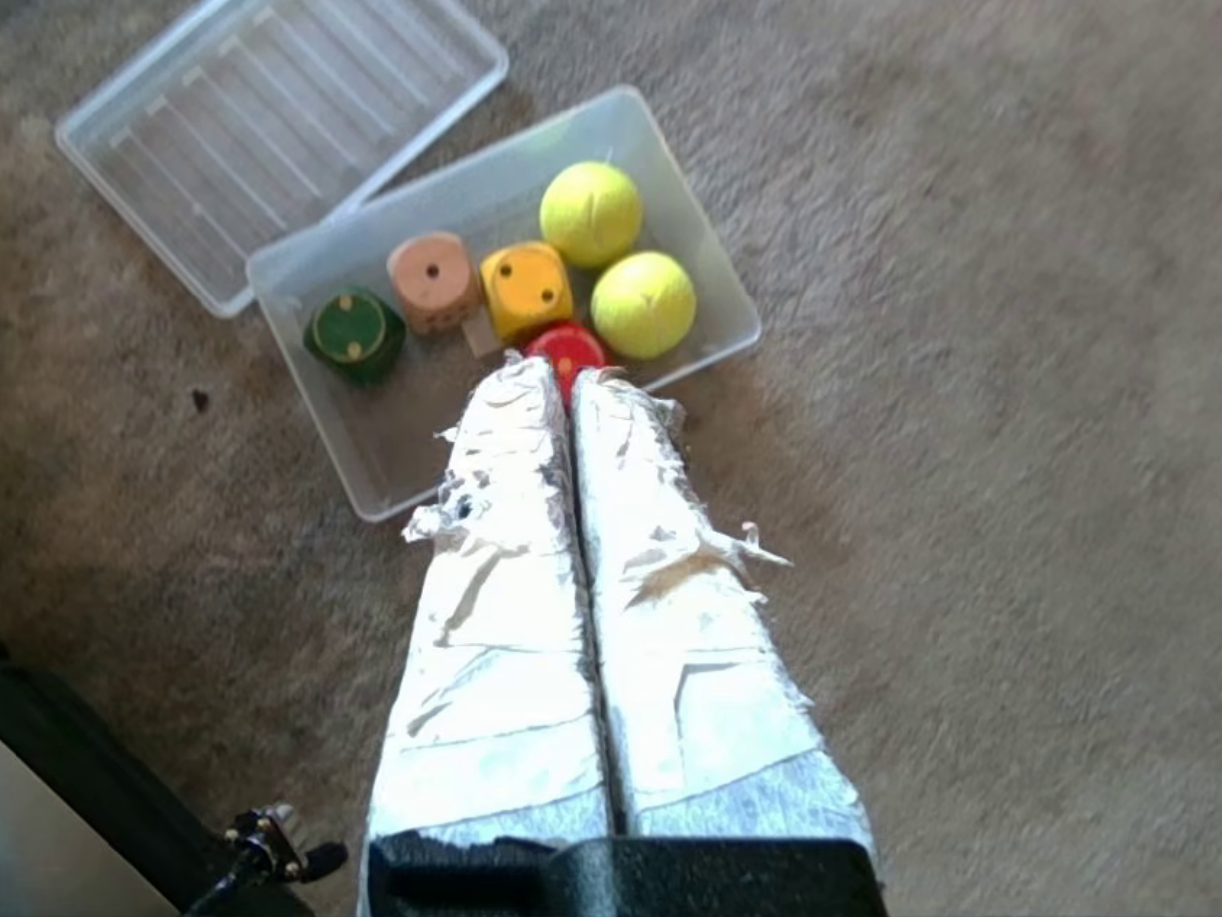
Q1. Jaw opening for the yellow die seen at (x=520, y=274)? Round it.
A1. 2 in

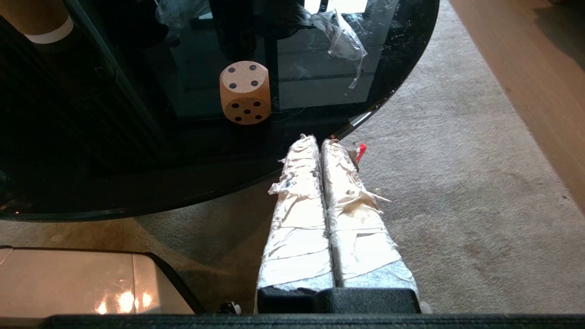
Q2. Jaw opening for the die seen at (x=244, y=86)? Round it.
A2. 2 in

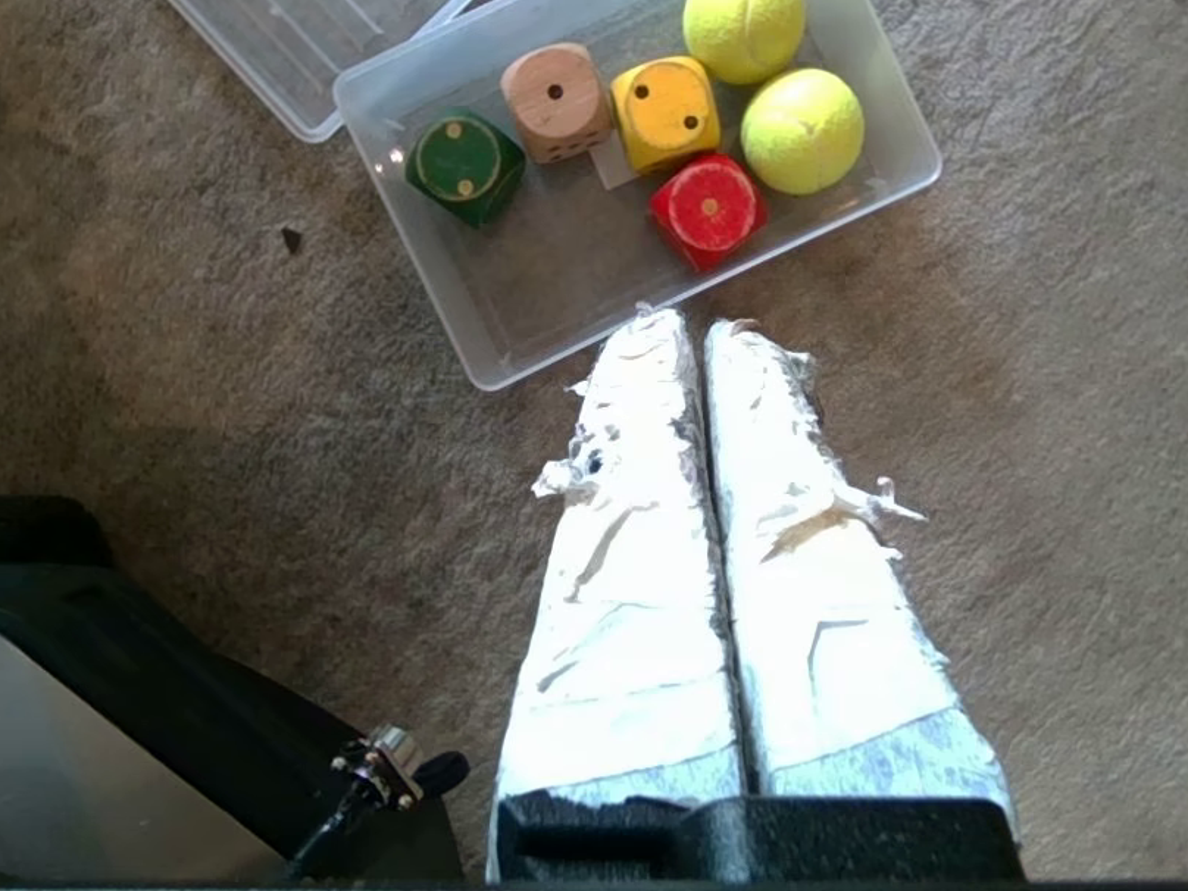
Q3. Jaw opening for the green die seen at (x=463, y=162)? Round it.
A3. 2 in

